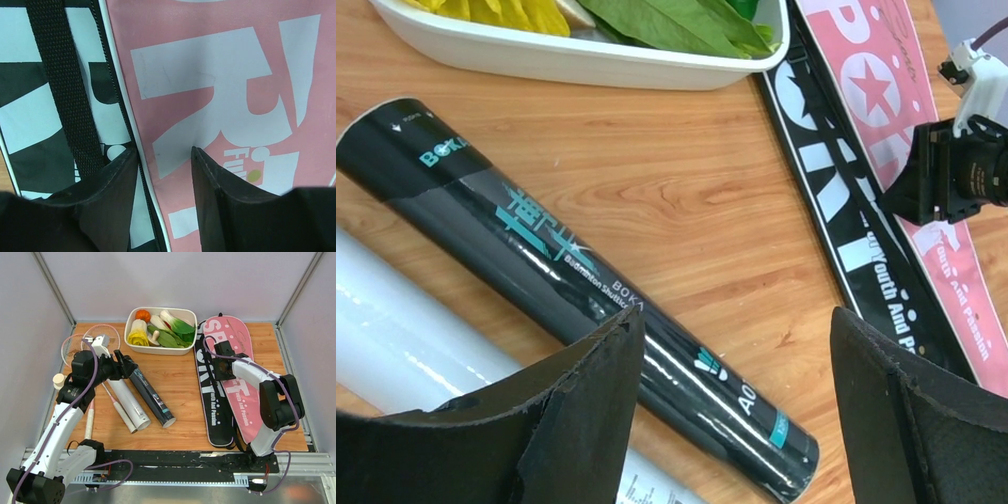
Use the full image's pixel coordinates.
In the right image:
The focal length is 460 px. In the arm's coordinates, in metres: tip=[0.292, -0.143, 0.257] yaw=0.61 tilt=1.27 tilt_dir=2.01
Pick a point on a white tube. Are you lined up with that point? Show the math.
White tube: pixel (356, 320)
Where the gripper would land if it went straight down: (581, 373)
Error right in the image: about -0.133 m
Error up in the image: about 0.015 m
Image right, in the arm's axes = (cos(yaw), sin(yaw)) = (cos(0.61), sin(0.61)) = (0.820, 0.573)
Image up, in the arm's axes = (-sin(yaw), cos(yaw)) = (-0.573, 0.820)
Move = error right * image right + error up * image up = -0.133 * (0.820, 0.573) + 0.015 * (-0.573, 0.820) = (-0.118, -0.064) m
New position = tip + move = (0.292, -0.143) + (-0.118, -0.064) = (0.174, -0.207) m
Length of the move = sqrt((-0.118)^2 + (-0.064)^2) = 0.134 m
Lined up (within 0.02 m)? 0.134 >= 0.02, so no
